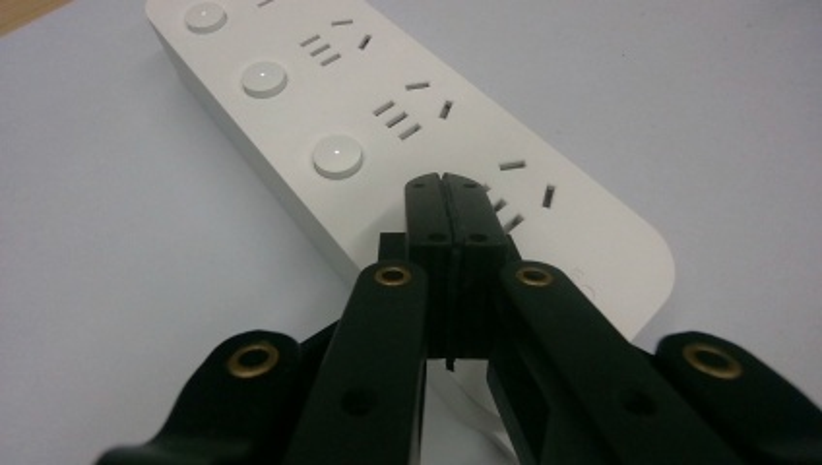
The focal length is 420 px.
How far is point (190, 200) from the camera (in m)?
0.156
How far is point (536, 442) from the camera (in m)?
0.064
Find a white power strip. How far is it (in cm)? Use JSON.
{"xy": [349, 115], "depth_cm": 13.3}
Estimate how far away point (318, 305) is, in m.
0.136
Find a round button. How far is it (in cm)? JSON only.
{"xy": [338, 150], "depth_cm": 12.5}
